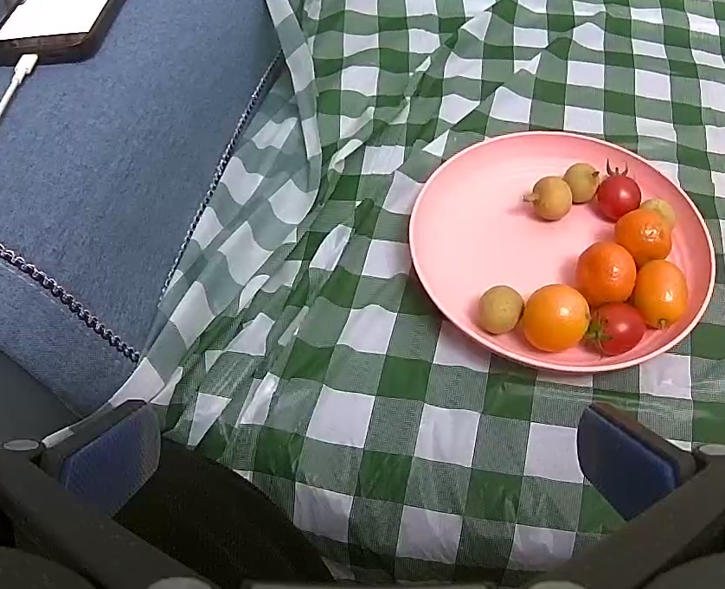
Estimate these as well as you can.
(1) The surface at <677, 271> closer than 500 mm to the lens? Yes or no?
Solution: yes
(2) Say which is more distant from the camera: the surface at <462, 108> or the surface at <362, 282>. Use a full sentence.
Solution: Of the surface at <462, 108> and the surface at <362, 282>, the camera is farther from the surface at <462, 108>.
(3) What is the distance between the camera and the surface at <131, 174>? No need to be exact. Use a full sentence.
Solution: The z-distance from the camera to the surface at <131, 174> is 333 mm.
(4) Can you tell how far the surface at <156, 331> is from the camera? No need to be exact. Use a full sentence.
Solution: The image puts the surface at <156, 331> at a depth of 340 mm.
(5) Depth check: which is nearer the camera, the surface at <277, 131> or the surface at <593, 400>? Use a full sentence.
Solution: Comparing how far the surface at <277, 131> and the surface at <593, 400> are from the camera, the nearer is the surface at <593, 400>.
